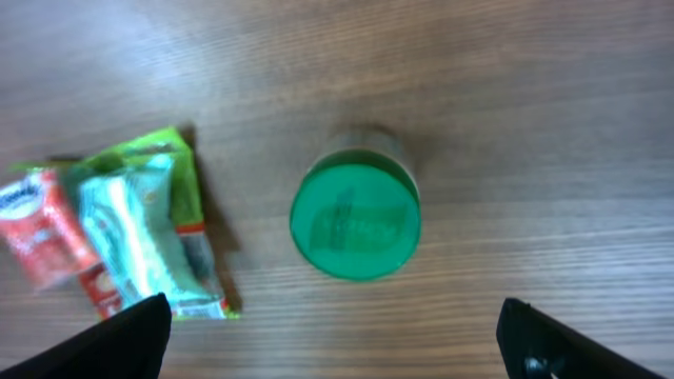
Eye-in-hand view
Q1. Answer true or false: the packet at (40, 227) is to the left of the green cap at (354, 214).
A1. true

Q2. A hand sweeping in sideways from the right side of the frame would come level with which one first, the packet at (40, 227) or the green cap at (354, 214)?
A2. the green cap

